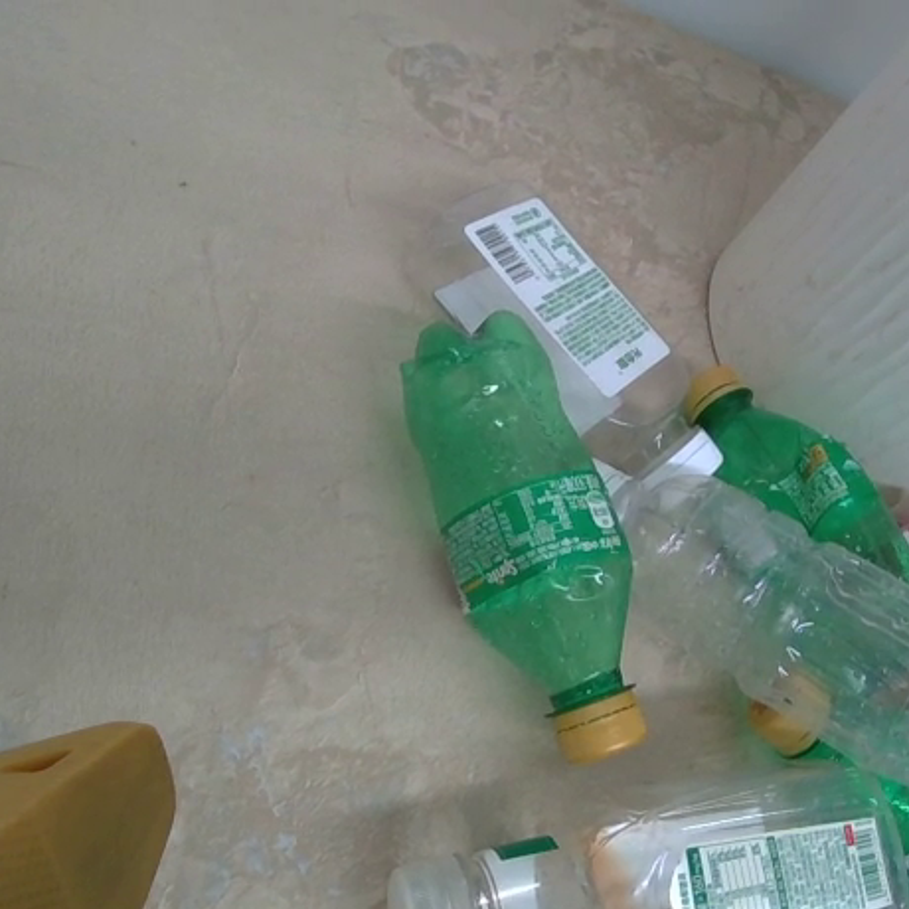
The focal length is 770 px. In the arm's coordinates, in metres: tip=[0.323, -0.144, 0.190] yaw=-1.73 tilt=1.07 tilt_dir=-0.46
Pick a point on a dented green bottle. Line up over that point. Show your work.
Dented green bottle: at (516, 512)
Going straight down, the gripper lands at: (264, 849)
Offset right in the image ≈ 0.051 m
Offset up in the image ≈ 0.097 m
Image right, in the arm's axes = (cos(yaw), sin(yaw)) = (cos(-1.73), sin(-1.73)) = (-0.159, -0.987)
Image up, in the arm's axes = (-sin(yaw), cos(yaw)) = (0.987, -0.159)
Move = offset right × image right + offset up × image up = 0.051 × (-0.159, -0.987) + 0.097 × (0.987, -0.159) = (0.088, -0.066) m
Goal = tip + move = (0.323, -0.144) + (0.088, -0.066) = (0.411, -0.210) m
Length of the move = √(0.088² + (-0.066)²) = 0.110 m
Lined up to begin with (within 0.02 m)? 0.110 ≥ 0.02, so no
